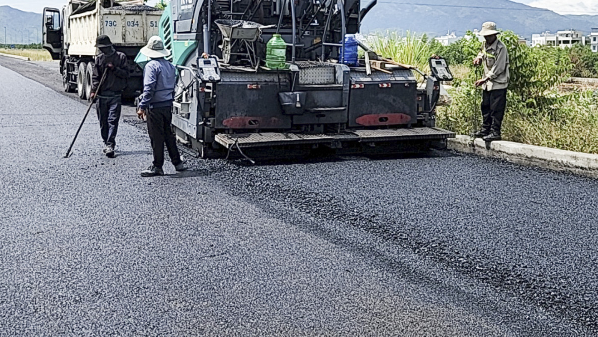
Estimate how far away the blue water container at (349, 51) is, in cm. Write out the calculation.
Opposite edges: (350, 33), (349, 65)
Real span: about 37.5 cm
Span in the image = sqrt((350 - 349)^2 + (65 - 33)^2) = 32 px
Focal length: about 810 px
Distance from the camera = focal length * real span / span in the image = 810 * 37.5 / 32 = 949.2 cm
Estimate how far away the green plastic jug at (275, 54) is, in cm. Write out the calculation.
Opposite edges: (276, 34), (275, 69)
Real span: about 39.0 cm
Span in the image = sqrt((276 - 275)^2 + (69 - 34)^2) = 35 px
Distance from the camera = focal length * real span / span in the image = 810 * 39.0 / 35 = 902.6 cm
